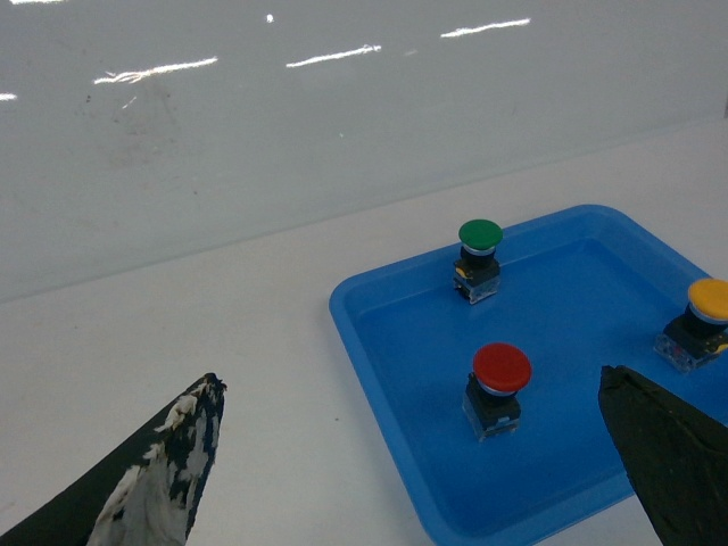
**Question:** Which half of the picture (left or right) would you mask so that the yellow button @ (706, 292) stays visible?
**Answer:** left

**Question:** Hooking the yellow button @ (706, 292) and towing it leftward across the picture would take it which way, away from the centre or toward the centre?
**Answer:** toward the centre

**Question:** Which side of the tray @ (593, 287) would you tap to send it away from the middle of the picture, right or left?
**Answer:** left

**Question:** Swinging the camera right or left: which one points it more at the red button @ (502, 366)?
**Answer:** right

